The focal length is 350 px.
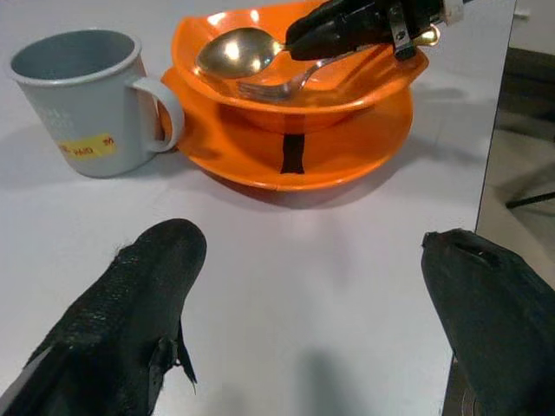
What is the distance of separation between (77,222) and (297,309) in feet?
0.536

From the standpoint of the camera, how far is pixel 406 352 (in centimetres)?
18.8

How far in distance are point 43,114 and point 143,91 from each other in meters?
0.063

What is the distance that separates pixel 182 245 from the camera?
0.087m

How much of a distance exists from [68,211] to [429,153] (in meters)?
0.279

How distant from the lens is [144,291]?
6.7cm

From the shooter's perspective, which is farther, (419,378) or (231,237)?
(231,237)

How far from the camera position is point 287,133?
0.949 ft

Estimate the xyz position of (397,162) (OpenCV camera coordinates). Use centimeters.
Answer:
(9.3, -3.6, 28.0)

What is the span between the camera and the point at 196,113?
0.296 m

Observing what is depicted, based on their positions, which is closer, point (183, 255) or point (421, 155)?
point (183, 255)

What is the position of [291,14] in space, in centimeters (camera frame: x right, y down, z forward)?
(1.0, -17.8, 32.3)

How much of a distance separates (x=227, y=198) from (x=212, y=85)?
0.295ft

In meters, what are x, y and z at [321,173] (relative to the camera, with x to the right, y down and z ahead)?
(0.030, -0.025, 0.258)

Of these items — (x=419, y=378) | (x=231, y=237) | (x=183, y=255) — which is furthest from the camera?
(x=231, y=237)

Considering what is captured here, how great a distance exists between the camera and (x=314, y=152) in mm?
278

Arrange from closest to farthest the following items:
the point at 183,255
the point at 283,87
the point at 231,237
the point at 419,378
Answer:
the point at 183,255
the point at 419,378
the point at 231,237
the point at 283,87

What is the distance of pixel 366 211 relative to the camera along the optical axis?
250 millimetres

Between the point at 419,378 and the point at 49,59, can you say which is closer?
the point at 419,378

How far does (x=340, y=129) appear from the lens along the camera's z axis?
0.295 m

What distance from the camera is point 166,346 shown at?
74 millimetres

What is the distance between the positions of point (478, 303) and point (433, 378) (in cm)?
12.6

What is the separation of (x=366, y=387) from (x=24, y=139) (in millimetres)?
325
